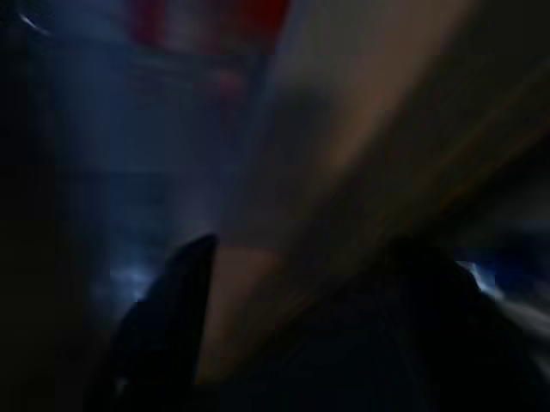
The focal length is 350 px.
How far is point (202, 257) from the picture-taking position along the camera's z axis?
3.76 inches

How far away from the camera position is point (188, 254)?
0.09 metres

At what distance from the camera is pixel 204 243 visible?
0.10 metres
